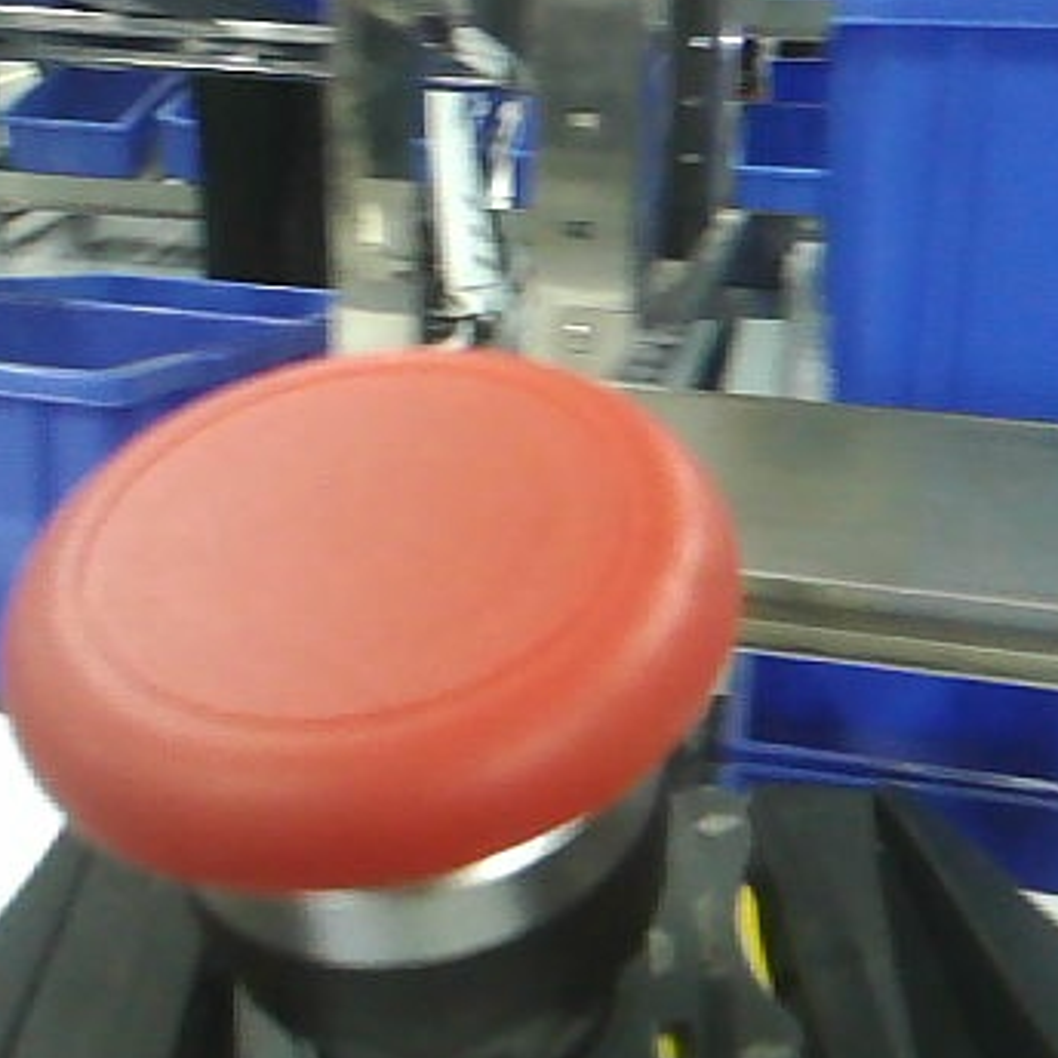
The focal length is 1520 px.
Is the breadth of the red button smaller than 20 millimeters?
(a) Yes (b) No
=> (b) No
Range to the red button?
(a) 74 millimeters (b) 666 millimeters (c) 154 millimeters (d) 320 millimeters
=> (a) 74 millimeters
